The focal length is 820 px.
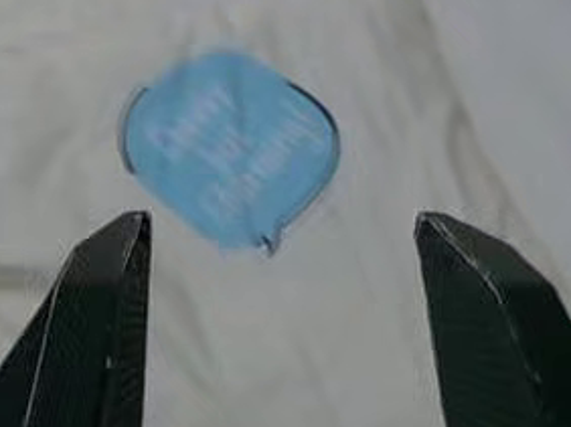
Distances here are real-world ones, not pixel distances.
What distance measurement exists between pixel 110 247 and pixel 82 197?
24.0 centimetres

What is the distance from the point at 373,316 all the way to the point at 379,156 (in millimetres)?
66

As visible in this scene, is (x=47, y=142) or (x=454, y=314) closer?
(x=454, y=314)

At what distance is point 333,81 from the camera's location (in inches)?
13.91

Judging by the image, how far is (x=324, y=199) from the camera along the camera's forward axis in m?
0.327

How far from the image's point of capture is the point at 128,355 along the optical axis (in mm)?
86

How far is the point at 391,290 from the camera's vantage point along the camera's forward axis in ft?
1.013

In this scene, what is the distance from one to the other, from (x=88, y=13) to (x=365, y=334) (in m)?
0.297

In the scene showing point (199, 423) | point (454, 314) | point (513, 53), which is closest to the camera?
point (454, 314)

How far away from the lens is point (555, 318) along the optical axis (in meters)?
0.088

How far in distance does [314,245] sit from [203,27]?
0.406 ft

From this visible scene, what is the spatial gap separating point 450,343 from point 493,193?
234 millimetres

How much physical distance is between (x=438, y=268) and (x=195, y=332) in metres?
0.208

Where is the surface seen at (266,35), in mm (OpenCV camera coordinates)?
(-9, -79, 369)

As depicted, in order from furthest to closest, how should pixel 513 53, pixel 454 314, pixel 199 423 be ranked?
1. pixel 513 53
2. pixel 199 423
3. pixel 454 314

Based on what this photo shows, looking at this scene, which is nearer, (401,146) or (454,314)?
(454,314)

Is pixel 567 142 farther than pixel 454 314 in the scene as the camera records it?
Yes

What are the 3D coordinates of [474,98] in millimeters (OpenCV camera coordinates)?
(78, -48, 349)

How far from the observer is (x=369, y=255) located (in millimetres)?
315

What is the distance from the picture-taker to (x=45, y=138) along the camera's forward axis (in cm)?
34.6

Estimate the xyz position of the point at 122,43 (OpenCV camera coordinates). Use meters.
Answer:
(-0.075, -0.078, 0.376)

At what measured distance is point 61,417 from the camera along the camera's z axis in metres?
0.073

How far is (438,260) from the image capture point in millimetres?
109
